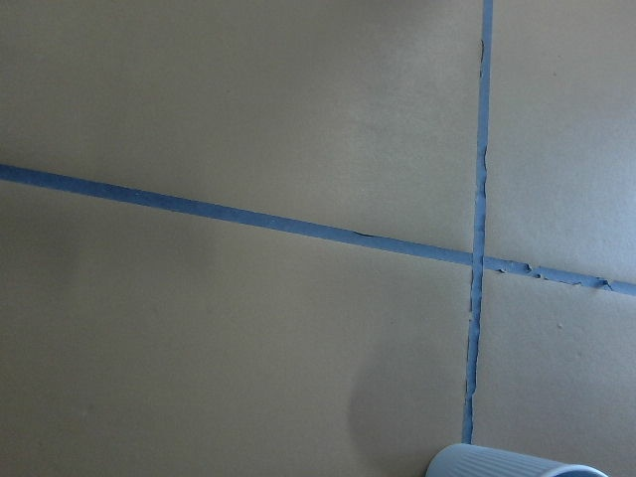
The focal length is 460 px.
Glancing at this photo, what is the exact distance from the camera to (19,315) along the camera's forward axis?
274 millimetres

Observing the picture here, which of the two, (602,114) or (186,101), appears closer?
(186,101)

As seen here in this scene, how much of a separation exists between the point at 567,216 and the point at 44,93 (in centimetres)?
41.0

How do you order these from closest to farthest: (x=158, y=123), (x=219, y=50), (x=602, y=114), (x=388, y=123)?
(x=158, y=123) → (x=219, y=50) → (x=388, y=123) → (x=602, y=114)

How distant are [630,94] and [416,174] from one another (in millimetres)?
252

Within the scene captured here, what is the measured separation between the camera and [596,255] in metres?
0.399

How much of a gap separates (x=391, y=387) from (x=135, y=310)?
0.596 feet

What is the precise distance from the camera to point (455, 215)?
1.202 feet

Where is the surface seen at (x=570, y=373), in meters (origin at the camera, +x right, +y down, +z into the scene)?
(0.204, 0.107, 0.373)

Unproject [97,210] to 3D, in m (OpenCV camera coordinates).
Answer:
(-0.141, -0.020, 0.295)

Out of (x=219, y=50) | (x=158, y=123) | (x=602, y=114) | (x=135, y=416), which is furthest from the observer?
(x=602, y=114)

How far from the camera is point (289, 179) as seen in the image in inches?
13.13

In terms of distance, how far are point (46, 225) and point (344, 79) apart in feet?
0.763

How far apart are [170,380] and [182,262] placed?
0.074 metres

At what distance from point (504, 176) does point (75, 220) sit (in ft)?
1.065

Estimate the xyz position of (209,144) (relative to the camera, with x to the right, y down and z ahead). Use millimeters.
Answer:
(-76, -67, 321)

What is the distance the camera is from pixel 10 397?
10.47 inches

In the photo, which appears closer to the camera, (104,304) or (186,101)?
(104,304)

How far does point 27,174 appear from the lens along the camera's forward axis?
0.287 m

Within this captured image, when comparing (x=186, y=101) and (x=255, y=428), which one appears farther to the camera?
(x=186, y=101)

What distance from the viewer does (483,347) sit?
355 mm

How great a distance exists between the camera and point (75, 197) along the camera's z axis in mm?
293

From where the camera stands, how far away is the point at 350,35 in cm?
36.7
